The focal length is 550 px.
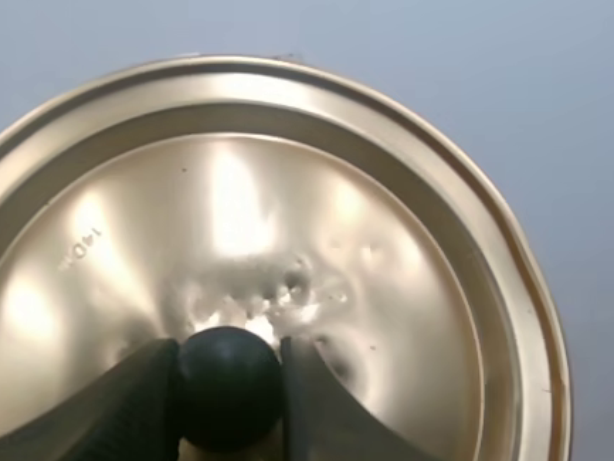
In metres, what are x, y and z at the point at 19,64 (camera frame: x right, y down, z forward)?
(-0.151, -0.087, 0.282)

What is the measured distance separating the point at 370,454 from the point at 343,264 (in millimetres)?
86

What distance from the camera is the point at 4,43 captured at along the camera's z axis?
0.279 m

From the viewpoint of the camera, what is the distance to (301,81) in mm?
154

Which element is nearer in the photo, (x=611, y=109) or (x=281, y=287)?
(x=281, y=287)

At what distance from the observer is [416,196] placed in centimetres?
15.5

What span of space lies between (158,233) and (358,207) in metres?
0.056

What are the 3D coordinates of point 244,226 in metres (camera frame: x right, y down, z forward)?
(-0.017, -0.001, 0.152)

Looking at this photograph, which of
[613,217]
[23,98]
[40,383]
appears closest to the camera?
[40,383]

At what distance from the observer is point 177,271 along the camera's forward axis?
148 millimetres

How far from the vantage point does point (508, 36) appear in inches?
12.77

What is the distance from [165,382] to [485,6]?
291 millimetres

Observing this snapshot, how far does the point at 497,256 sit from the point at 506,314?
0.051 ft

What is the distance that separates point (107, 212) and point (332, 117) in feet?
0.222

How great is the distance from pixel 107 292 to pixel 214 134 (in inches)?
2.09

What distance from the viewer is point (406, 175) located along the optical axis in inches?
6.07

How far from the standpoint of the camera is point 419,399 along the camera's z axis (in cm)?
15.0

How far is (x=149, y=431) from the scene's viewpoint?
0.102 m

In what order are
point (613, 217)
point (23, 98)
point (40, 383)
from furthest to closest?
1. point (613, 217)
2. point (23, 98)
3. point (40, 383)

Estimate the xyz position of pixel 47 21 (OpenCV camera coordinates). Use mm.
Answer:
(-135, -109, 280)

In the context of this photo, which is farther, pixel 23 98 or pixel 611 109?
pixel 611 109

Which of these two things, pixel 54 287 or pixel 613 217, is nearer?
pixel 54 287

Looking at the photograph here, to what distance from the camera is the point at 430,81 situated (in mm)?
323
